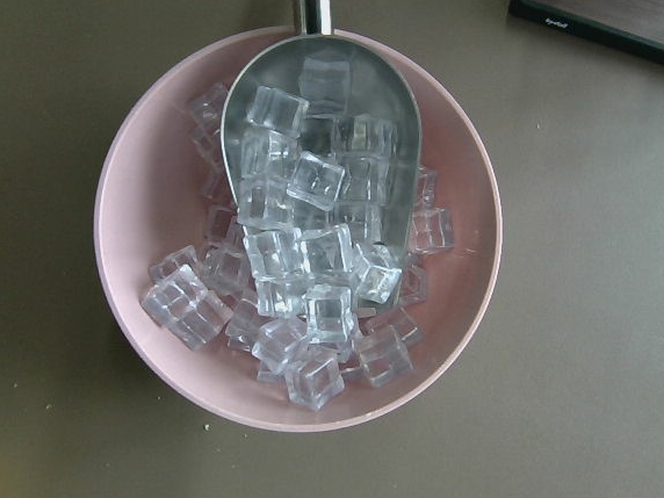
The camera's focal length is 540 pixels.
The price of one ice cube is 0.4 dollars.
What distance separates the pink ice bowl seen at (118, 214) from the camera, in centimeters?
Approx. 26.7 cm.
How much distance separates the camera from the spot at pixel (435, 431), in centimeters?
Approx. 36.0 cm.
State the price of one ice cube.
One ice cube costs 0.4 dollars.
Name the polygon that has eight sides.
An octagon
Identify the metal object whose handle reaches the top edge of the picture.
It is a metal scoop.
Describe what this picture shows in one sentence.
A metal scoop rests in a round pink bowl of clear ice cubes on a grey-brown surface, with part of a dark object in the top right corner.
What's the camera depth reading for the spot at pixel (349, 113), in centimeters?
Approx. 27.8 cm.
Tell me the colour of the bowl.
Light pink
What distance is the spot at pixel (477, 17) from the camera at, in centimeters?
Approx. 38.0 cm.
